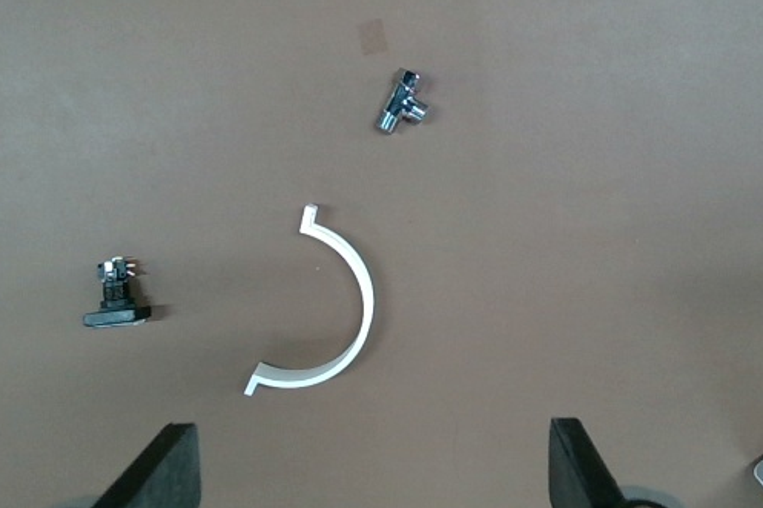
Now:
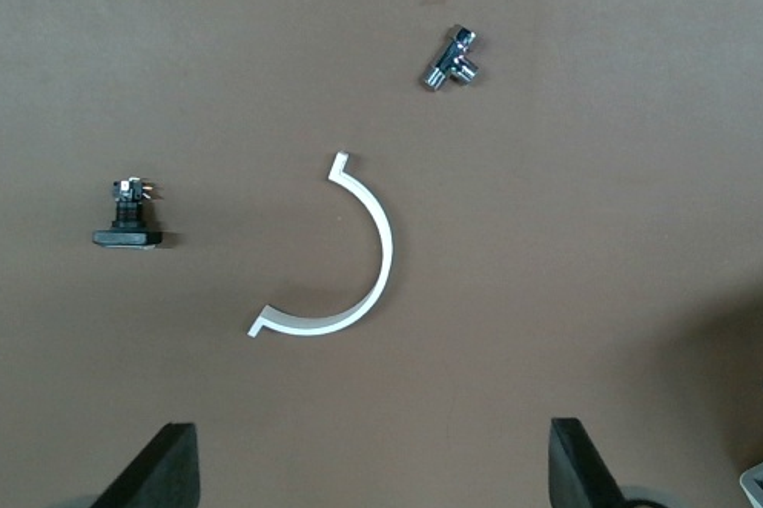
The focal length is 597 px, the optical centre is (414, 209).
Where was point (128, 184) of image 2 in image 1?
[111, 265]
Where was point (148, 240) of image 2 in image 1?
[136, 315]
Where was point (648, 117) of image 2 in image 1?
[599, 128]
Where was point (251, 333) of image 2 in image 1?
[247, 392]
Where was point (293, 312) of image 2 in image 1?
[286, 365]
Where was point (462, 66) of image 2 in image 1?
[412, 107]
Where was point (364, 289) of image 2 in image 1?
[351, 334]
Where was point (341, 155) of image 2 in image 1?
[310, 208]
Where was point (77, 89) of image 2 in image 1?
[53, 181]
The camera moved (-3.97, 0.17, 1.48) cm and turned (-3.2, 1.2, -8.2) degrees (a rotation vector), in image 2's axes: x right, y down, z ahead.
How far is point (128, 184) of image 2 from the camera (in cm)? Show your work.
Same point in image 1: (111, 265)
Lens distortion: small
Corrected for the turn = (111, 265) rotated by (3.2, -1.2, 8.2) degrees = (93, 187)
Parallax in x = 93 - 128 = -35 px
Pixels from centre = 93 - 414 = -321 px
Depth = (focal length * move right - pixels from centre * move ahead) / parallax = (597 * (-3.97) - (-321) * 1.48) / (-35) = (-2370.09 - (-475.08)) / (-35) = -1895.01 / (-35) = 54.1 cm
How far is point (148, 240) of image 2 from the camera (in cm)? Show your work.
Same point in image 1: (136, 315)
Lens distortion: small
Corrected for the turn = (136, 315) rotated by (3.2, -1.2, 8.2) degrees = (113, 240)
Parallax in x = 113 - 148 = -35 px
Pixels from centre = 113 - 414 = -301 px
Depth = (focal length * move right - pixels from centre * move ahead) / parallax = (597 * (-3.97) - (-301) * 1.48) / (-35) = (-2370.09 - (-445.48)) / (-35) = -1924.61 / (-35) = 55.0 cm
